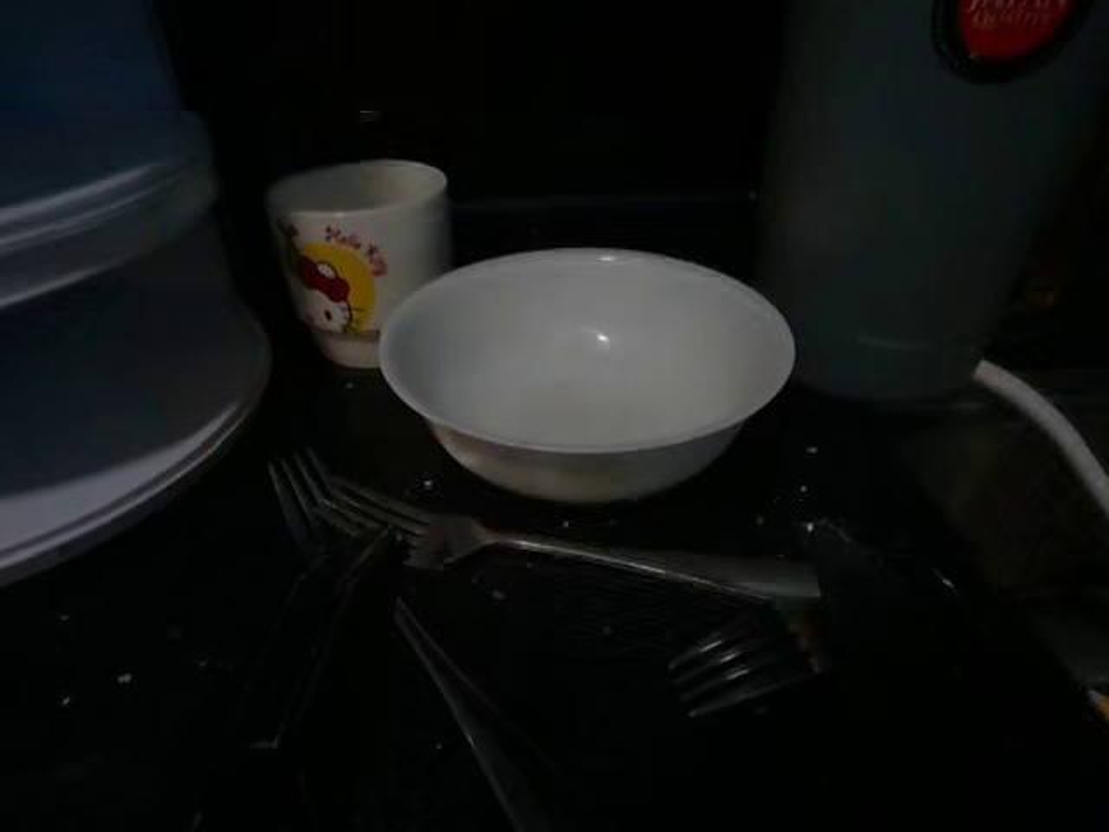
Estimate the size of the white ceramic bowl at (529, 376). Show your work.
Actual span ≈ 14.1 cm
Edge pixels: (385, 376), (787, 376)
Span in the image = 787 - 385 = 402 px
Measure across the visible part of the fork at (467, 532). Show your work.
Actual span ≈ 17.0 cm
Edge pixels: (305, 496), (765, 600)
Span in the image = √((765 - 305)² + (600 - 496)²) = 472 px
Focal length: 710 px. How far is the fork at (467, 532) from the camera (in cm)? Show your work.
Distance = focal length · actual span / span in the image = 710 · 17.0 / 472 = 25.6 cm
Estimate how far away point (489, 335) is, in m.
0.31
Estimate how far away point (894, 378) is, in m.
0.31
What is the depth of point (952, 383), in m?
0.32
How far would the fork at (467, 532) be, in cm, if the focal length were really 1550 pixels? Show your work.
Distance = focal length · actual span / span in the image = 1550 · 17.0 / 472 = 55.8 cm
